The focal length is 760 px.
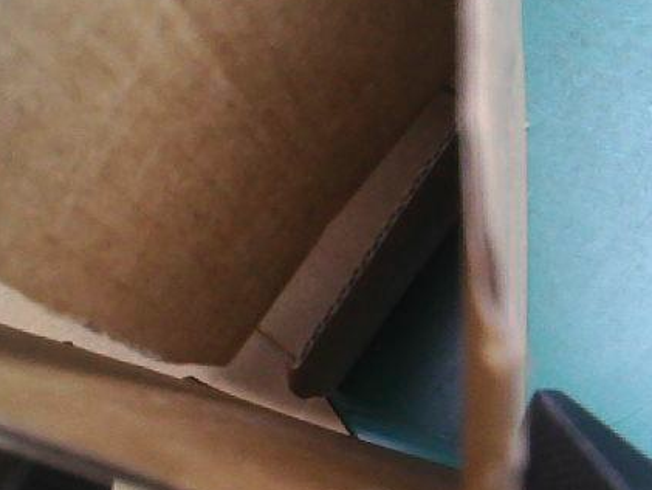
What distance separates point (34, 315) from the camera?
26.3 cm

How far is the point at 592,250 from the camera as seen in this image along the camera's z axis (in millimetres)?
218

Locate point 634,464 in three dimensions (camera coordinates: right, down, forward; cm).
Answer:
(3.8, 2.7, 9.7)

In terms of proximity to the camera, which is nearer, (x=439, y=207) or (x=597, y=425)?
(x=597, y=425)

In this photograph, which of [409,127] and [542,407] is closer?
[542,407]

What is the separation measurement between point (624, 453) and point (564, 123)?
0.477 ft

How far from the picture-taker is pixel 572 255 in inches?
8.63

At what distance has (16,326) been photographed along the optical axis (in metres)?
0.265

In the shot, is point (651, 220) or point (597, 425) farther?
point (651, 220)

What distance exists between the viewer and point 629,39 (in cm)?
22.6

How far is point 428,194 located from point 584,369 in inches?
2.61

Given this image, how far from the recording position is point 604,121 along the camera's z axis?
224 mm

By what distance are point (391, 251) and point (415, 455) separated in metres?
0.059

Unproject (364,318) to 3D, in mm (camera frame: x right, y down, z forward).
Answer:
(12, 22, 232)

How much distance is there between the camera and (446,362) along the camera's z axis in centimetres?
22.3

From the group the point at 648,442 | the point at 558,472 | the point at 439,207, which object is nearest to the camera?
the point at 558,472

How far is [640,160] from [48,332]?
0.195m

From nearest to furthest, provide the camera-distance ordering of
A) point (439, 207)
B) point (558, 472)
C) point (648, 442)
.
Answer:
point (558, 472), point (648, 442), point (439, 207)

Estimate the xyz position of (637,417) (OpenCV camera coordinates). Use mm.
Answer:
(82, 46, 207)

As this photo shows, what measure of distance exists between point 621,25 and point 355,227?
0.320 feet

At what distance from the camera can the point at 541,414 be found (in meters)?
0.111

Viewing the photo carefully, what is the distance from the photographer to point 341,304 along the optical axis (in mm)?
234

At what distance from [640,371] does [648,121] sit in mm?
70
